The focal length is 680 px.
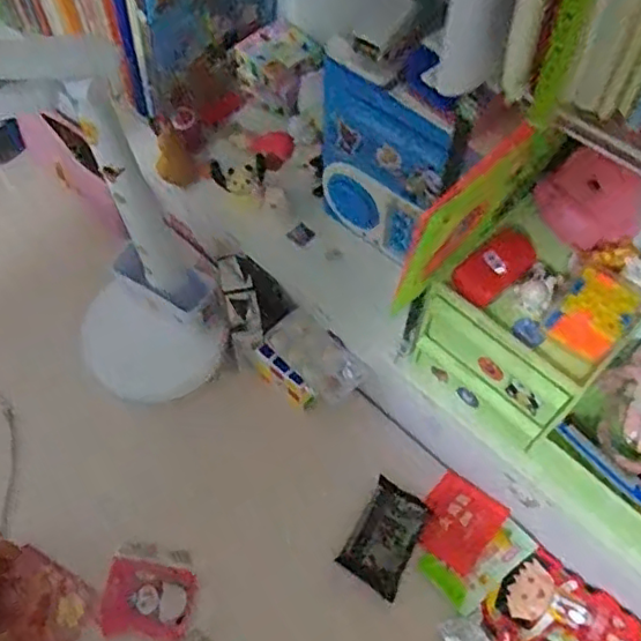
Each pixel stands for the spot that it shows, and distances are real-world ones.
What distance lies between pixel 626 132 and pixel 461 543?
414 mm

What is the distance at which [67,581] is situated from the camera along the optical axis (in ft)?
1.825

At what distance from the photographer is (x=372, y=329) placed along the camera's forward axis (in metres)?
0.576

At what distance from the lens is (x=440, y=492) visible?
0.587 meters

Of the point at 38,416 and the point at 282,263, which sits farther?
the point at 38,416

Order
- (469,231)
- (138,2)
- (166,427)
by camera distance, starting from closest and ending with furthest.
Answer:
(469,231) < (138,2) < (166,427)

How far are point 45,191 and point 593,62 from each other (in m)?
0.688

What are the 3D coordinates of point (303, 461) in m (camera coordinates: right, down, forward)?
(-0.022, 0.176, 0.847)

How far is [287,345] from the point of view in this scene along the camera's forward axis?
58.9 cm

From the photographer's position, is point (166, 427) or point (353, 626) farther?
point (166, 427)

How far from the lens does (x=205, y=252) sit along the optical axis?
24.93 inches

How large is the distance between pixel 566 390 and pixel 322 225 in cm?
26.4

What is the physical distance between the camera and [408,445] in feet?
2.810

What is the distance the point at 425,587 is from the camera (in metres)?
0.559

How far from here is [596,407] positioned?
0.466 meters

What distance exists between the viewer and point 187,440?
2.643 ft

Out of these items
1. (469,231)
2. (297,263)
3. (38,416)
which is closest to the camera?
(469,231)

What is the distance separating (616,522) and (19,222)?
0.677 meters

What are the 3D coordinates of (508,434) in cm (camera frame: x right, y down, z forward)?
(13.0, 7.9, 47.7)

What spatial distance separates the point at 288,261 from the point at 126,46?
0.737 ft

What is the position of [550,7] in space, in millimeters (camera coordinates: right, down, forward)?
(67, -92, 203)

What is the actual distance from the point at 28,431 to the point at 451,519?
442 mm
